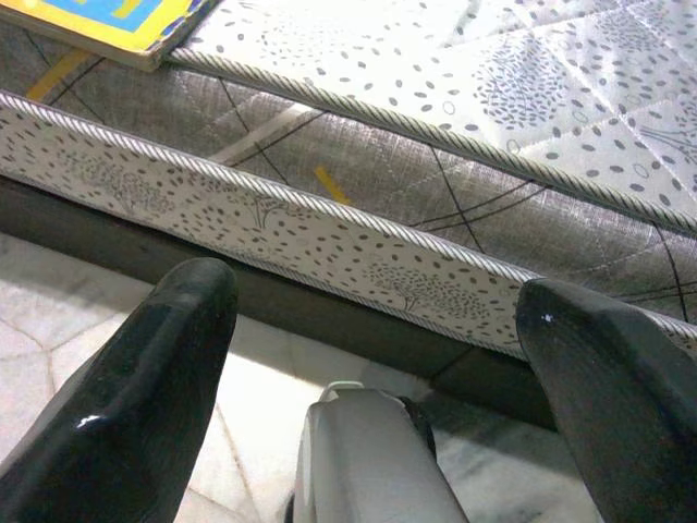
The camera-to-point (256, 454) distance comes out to 0.564 m.
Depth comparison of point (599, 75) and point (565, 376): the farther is point (599, 75).
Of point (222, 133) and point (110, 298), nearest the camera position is point (222, 133).
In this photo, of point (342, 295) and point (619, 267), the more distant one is point (342, 295).
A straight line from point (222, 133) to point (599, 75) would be 0.267 m long.
